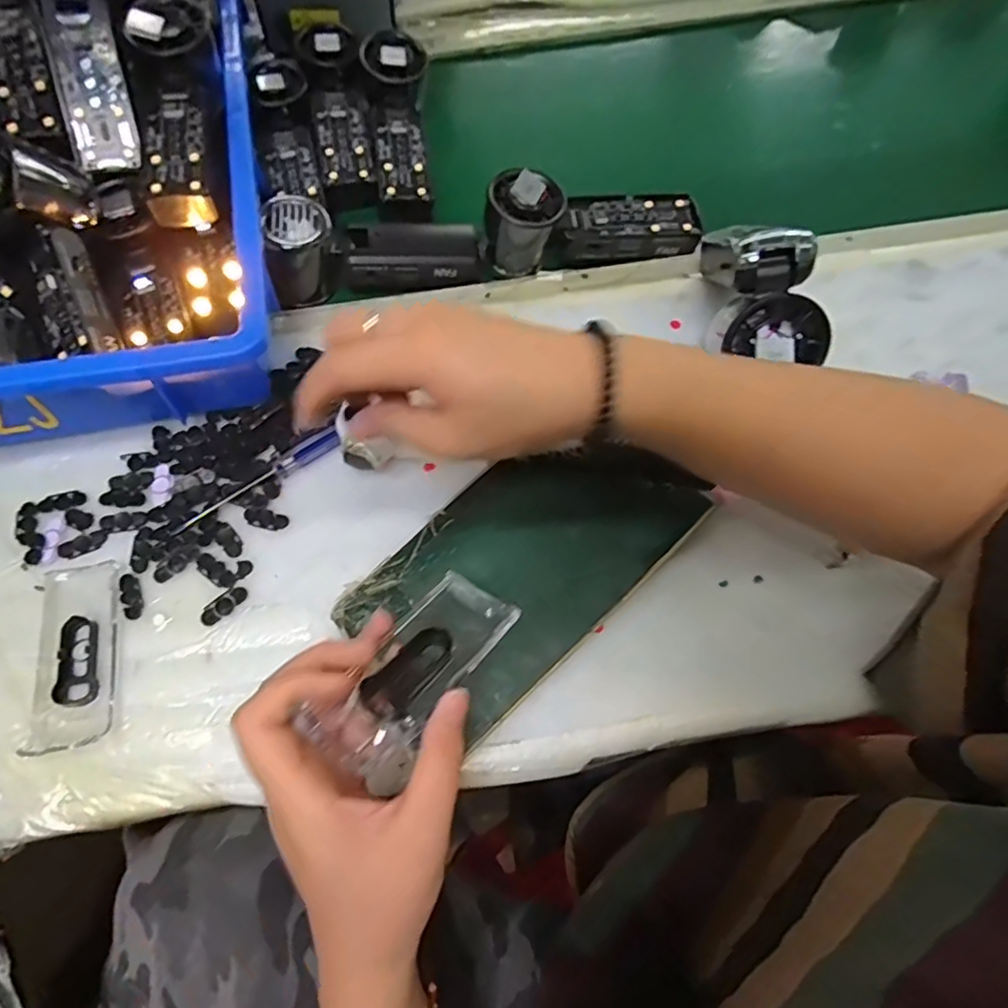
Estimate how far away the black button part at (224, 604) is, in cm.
34.1
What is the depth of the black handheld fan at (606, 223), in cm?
42.6
